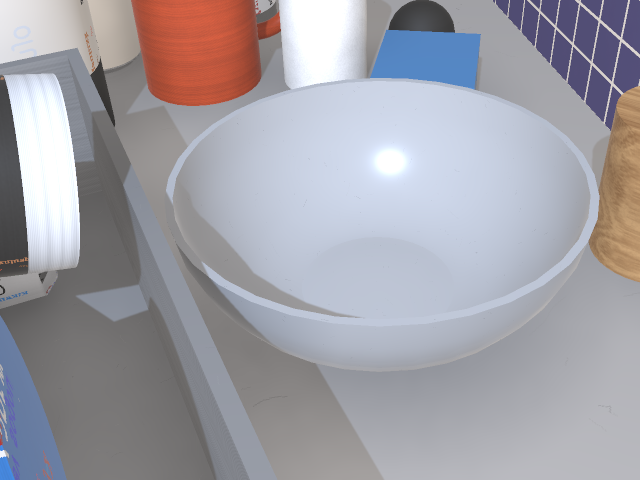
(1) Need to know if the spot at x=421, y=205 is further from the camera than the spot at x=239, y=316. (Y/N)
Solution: Y
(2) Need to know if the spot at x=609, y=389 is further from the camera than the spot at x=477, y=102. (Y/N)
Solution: N
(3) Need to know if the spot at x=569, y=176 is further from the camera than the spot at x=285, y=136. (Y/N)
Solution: N
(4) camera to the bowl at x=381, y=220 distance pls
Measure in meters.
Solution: The bowl at x=381, y=220 sits about 0.360m away.
